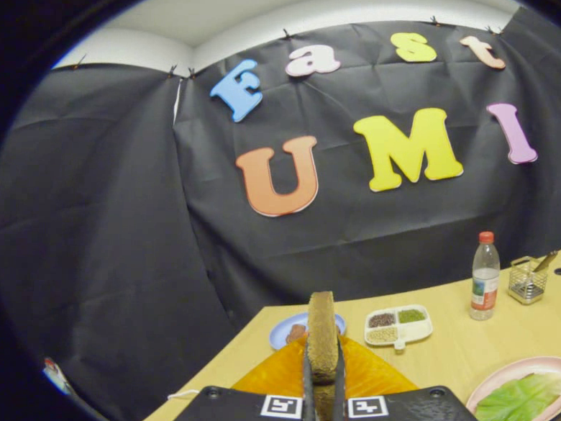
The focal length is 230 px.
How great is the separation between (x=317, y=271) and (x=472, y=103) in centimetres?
100.8

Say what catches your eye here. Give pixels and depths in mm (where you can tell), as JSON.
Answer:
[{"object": "small wire basket", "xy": [528, 279]}, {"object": "light wooden table", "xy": [464, 347], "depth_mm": 258}, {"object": "orange toaster", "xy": [370, 375], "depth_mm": 72}, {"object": "red cap", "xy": [487, 239], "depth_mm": 323}, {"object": "blue plate", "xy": [282, 329], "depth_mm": 552}]

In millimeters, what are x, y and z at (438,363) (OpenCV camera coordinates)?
(267, 319, 251)

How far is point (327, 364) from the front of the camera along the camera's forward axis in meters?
0.084

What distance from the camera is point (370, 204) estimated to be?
0.758 m

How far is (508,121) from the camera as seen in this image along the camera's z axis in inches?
20.10

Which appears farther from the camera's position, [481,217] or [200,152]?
[200,152]

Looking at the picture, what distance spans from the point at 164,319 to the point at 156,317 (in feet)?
0.105

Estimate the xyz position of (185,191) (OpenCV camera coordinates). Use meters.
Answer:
(-0.388, -0.096, 0.884)

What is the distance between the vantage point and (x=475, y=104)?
582mm

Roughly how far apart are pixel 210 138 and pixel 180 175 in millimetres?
212

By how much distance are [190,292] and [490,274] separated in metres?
0.916

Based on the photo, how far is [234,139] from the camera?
36.47 inches

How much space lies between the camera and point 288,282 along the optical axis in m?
0.832

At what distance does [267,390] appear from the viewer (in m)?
0.067

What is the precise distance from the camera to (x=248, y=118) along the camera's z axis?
0.912 m

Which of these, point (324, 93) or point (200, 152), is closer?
point (324, 93)
